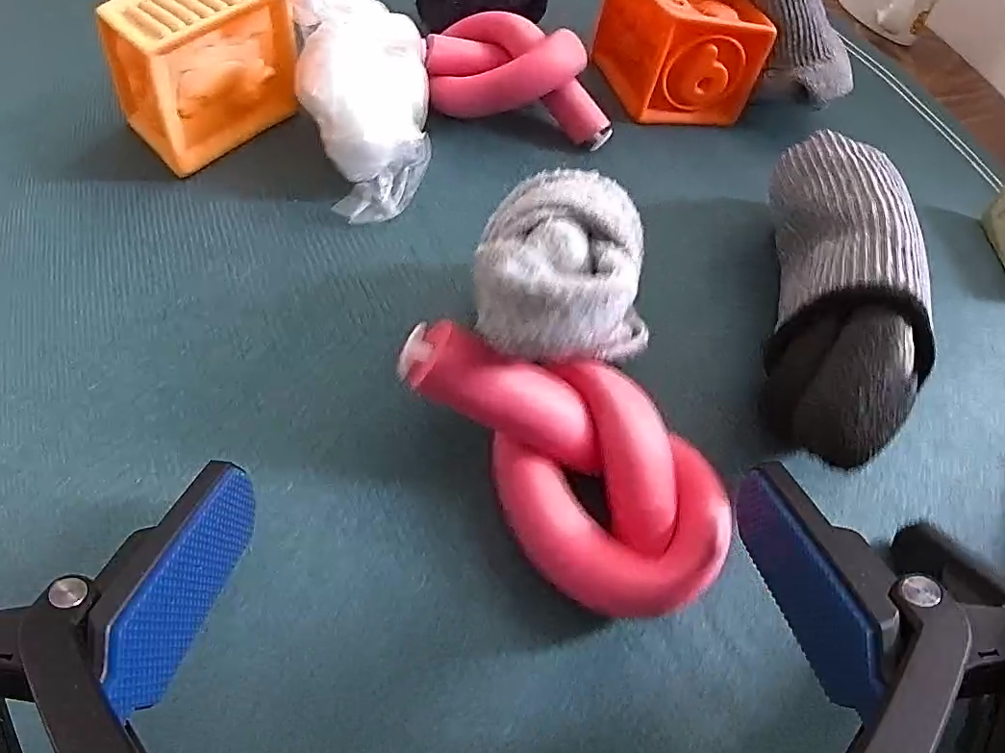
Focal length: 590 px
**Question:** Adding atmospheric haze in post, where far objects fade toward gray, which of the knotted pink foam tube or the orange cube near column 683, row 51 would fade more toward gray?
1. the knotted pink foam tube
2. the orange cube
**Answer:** 2.

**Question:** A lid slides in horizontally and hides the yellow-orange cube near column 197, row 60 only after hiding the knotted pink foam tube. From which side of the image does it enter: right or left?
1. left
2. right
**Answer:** 2.

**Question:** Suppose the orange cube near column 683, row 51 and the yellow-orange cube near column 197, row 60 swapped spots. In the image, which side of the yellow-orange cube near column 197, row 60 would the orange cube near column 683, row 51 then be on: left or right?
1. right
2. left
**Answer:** 2.

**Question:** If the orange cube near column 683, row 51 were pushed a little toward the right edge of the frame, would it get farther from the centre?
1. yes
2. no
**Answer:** 1.

